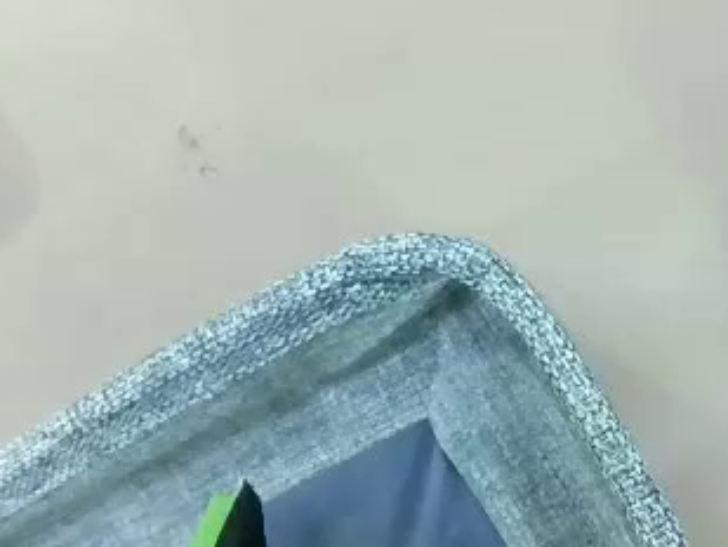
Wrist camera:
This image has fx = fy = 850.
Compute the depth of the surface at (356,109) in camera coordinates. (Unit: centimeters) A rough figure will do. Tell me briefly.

Close to 26cm.

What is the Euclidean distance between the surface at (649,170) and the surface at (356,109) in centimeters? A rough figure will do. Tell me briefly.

approx 9cm

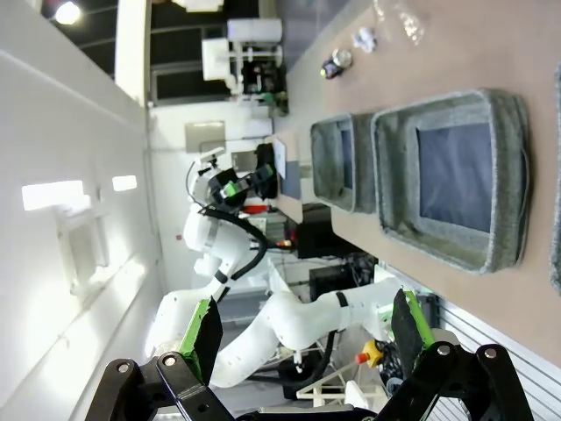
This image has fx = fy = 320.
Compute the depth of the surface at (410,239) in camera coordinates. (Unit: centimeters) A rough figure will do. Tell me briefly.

Close to 52cm.

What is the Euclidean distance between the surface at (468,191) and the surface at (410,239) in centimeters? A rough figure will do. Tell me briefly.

approx 13cm

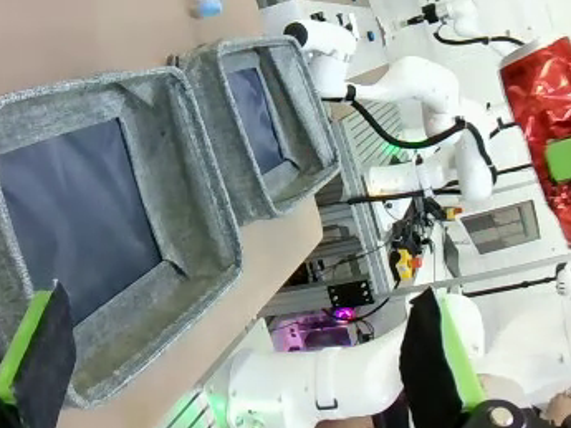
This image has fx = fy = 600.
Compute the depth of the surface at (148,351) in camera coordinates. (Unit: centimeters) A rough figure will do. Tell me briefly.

Close to 47cm.

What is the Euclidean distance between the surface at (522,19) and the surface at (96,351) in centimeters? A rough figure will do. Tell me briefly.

approx 338cm

